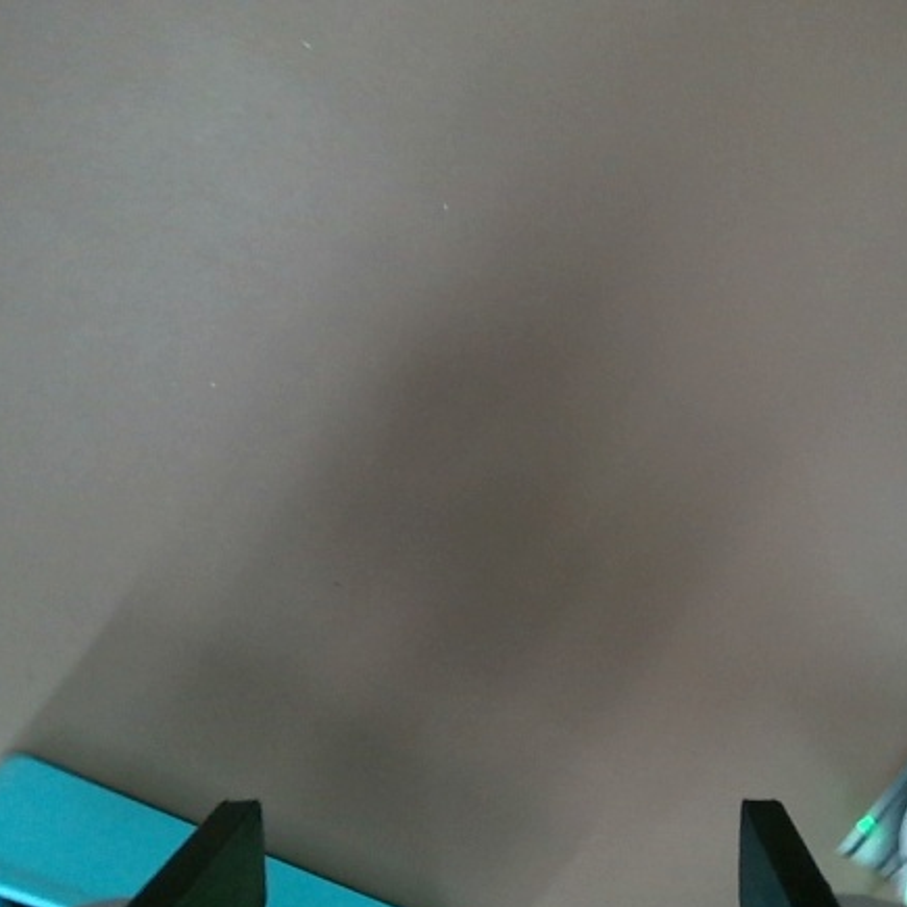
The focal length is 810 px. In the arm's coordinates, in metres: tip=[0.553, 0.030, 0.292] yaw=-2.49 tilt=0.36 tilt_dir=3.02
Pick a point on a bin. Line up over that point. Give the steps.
Bin: at (67, 826)
Going straight down, the gripper lands at: (387, 449)
Gap right in the picture ≈ -0.173 m
Gap up in the picture ≈ -0.158 m
Picture right, in the arm's axes = (cos(yaw), sin(yaw)) = (cos(-2.49), sin(-2.49)) = (-0.795, -0.606)
Picture up, in the arm's axes = (-sin(yaw), cos(yaw)) = (0.606, -0.795)
Move = gap right * picture right + gap up * picture up = -0.173 * (-0.795, -0.606) + (-0.158) * (0.606, -0.795) = (0.042, 0.230) m
Target = tip + move = (0.553, 0.030) + (0.042, 0.230) = (0.595, 0.260) m
Length of the move = sqrt(0.042^2 + 0.230^2) = 0.234 m
Lined up to begin with (within 0.02 m)? 0.234 >= 0.02, so no
